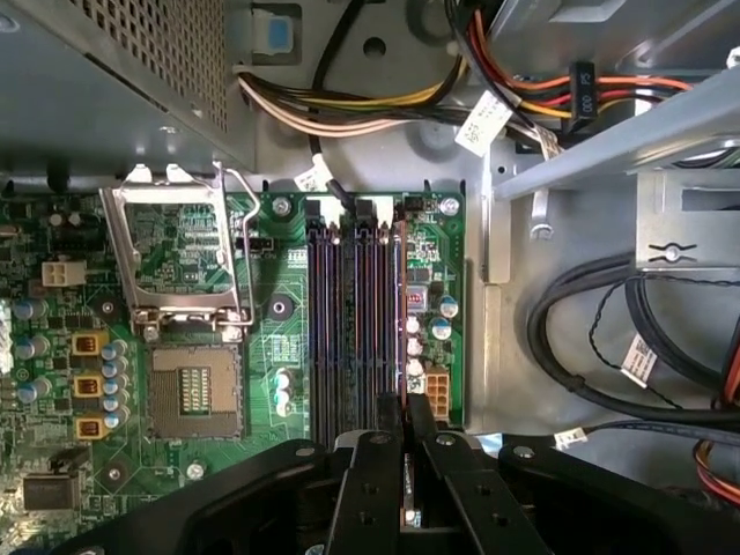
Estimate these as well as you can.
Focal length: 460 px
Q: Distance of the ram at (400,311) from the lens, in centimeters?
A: 19.3
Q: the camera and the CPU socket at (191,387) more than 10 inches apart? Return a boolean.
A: False
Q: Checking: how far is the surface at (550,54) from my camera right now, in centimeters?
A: 16.4
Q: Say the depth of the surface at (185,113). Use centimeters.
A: 12.6
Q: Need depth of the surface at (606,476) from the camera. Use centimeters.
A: 9.7
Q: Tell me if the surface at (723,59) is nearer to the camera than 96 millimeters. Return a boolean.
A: False
